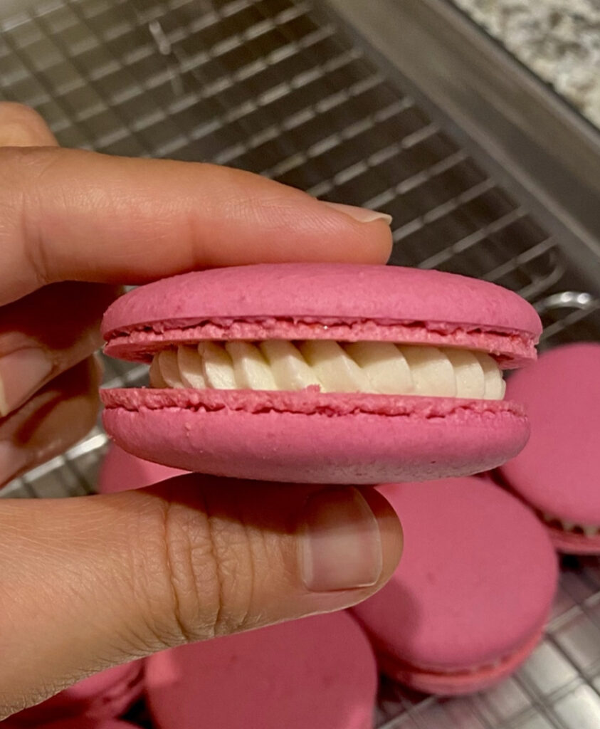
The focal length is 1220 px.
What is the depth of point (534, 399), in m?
0.279
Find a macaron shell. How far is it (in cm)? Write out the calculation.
Location: (324, 300)
Edge pixels: (109, 307), (536, 314)
Size in pixels = √((536 − 109)² + (314 − 307)²) = 427 px
Physical size ≈ 5.5 cm
Distance = focal length × physical size / size in pixels = 1220 × 5.5 / 427 = 15.7 cm
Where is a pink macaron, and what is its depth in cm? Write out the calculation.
Location: (321, 373)
Edge pixels: (102, 391), (532, 359)
Size in pixels = √((532 − 102)² + (391 − 359)²) = 431 px
Physical size ≈ 5.6 cm
Distance = focal length × physical size / size in pixels = 1220 × 5.6 / 431 = 15.9 cm
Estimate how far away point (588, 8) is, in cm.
29.5
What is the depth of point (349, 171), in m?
0.341
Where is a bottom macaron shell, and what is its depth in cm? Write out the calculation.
Location: (316, 433)
Edge pixels: (106, 427), (526, 442)
Size in pixels = √((526 − 106)² + (442 − 427)²) = 420 px
Physical size ≈ 5.3 cm
Distance = focal length × physical size / size in pixels = 1220 × 5.3 / 420 = 15.4 cm
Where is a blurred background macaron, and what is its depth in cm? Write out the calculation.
Location: (460, 588)
Edge pixels: (432, 691), (489, 483)
Size in pixels = √((489 − 432)² + (691 − 483)²) = 216 px
Physical size ≈ 4.6 cm
Distance = focal length × physical size / size in pixels = 1220 × 4.6 / 216 = 26.0 cm
